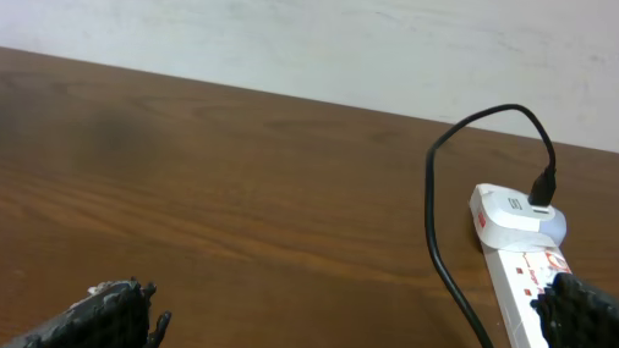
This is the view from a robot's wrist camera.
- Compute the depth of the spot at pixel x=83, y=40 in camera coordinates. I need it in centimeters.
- The spot at pixel x=83, y=40 sits about 63.5 cm away.
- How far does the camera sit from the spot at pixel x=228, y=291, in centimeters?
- I'd estimate 30.1 cm.
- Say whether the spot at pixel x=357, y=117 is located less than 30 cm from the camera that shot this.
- no
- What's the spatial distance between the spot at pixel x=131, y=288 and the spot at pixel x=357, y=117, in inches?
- About 20.1 in.
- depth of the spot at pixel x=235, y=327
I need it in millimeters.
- Its depth is about 275 mm.
